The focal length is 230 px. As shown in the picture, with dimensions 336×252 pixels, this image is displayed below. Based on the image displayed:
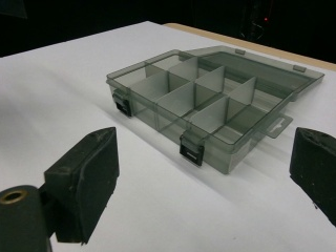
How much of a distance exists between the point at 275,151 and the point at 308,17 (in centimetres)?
163.1

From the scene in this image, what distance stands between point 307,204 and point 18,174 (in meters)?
0.269

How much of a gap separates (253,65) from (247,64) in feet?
0.037

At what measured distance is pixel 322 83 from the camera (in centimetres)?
34.4

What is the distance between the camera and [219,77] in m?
0.310

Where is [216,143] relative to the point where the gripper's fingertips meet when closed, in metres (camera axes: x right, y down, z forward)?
(0.026, 0.009, 0.085)

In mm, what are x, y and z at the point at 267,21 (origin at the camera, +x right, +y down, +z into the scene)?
(760, -800, 1684)

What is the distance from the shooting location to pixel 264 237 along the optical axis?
16.7 cm

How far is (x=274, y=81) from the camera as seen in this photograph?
348mm

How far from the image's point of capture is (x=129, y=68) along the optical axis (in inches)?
12.69

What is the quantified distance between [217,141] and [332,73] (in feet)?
1.014

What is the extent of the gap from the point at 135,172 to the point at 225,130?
114mm

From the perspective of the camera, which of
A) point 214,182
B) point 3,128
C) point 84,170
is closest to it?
point 84,170

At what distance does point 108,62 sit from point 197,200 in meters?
0.334

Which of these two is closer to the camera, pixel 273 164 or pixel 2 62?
pixel 273 164

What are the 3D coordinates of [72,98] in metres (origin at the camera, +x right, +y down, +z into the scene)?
(-0.136, -0.039, 0.339)

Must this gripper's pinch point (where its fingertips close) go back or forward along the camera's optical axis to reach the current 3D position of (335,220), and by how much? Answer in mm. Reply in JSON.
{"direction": "back", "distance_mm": 44}

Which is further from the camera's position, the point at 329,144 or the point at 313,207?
the point at 313,207

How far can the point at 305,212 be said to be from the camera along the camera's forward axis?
18.0cm

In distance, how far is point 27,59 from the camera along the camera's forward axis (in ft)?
1.520

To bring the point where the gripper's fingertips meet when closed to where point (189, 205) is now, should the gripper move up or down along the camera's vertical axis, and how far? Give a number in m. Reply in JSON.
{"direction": "down", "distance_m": 0.061}

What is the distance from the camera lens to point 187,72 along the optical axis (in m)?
0.336

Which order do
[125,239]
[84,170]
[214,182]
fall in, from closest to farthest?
[84,170], [125,239], [214,182]

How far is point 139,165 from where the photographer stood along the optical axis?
23.2 centimetres

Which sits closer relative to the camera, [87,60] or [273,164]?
[273,164]

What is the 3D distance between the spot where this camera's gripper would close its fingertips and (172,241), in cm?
10.0

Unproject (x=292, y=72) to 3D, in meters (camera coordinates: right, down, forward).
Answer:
(0.209, -0.089, 0.366)
